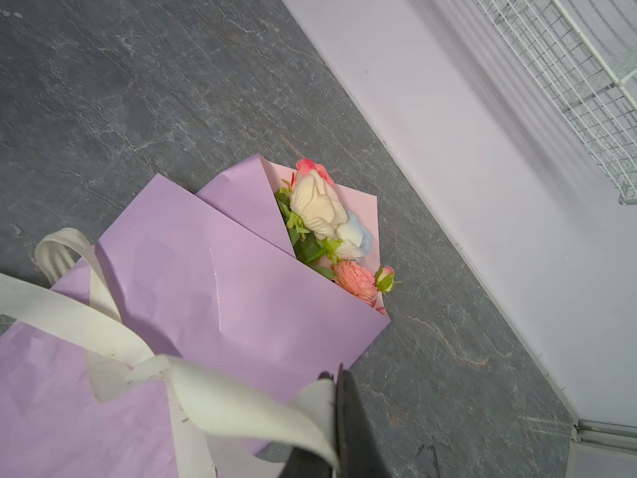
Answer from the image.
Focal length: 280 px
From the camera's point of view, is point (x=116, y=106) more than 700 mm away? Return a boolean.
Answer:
false
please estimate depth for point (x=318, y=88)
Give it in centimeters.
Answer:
~50.9 cm
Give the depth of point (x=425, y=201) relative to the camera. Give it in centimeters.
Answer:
~53.7 cm
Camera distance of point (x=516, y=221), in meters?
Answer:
~0.462 m
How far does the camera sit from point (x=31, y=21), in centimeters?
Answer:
~33.5 cm
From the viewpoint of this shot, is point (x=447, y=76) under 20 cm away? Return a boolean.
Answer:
false
